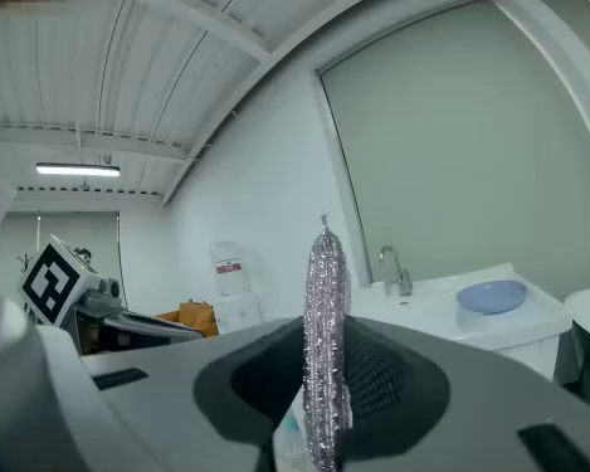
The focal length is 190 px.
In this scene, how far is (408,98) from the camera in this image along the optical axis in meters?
0.857

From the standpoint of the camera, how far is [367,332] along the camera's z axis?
0.263ft

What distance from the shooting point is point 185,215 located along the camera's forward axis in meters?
2.873

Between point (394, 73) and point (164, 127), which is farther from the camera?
point (164, 127)

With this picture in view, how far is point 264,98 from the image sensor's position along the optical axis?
4.958 feet

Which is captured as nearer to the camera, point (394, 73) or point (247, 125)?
point (394, 73)

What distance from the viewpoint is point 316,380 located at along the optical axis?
3.25 inches

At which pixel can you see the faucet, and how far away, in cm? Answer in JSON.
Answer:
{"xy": [404, 283], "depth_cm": 77.8}

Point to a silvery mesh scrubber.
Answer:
(326, 316)

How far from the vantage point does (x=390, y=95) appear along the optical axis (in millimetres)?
926

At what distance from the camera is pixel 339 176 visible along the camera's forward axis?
1109 mm

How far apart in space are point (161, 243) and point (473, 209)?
4.417m

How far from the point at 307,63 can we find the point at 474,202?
1.582 metres

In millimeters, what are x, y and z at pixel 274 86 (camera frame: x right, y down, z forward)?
(-225, -1320, 1420)

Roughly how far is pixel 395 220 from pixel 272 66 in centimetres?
160.7

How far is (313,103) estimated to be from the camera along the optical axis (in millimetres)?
1150

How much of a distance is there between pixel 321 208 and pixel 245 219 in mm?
814

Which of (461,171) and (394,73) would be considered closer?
(461,171)

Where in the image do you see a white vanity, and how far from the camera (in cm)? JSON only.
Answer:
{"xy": [433, 311], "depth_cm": 64.7}

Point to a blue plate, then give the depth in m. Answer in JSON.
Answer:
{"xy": [492, 298], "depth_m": 0.425}

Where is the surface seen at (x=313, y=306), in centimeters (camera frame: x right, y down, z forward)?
(0.9, 3.7, 9.5)
